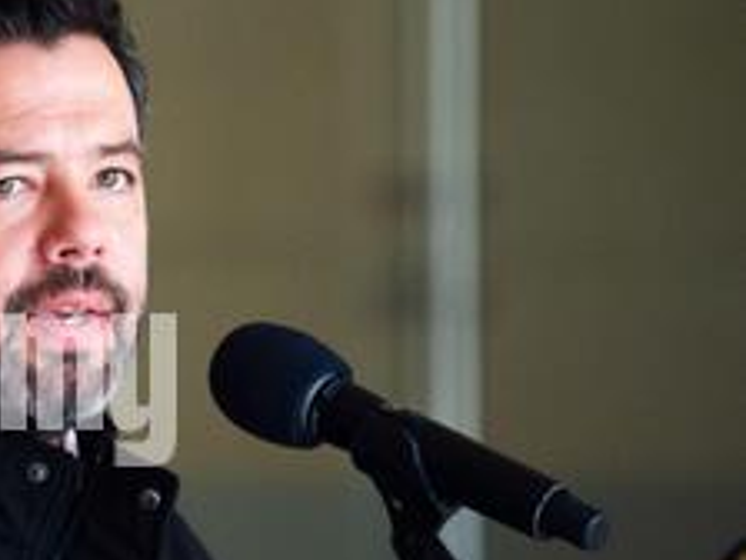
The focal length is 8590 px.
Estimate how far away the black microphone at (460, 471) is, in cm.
429.7
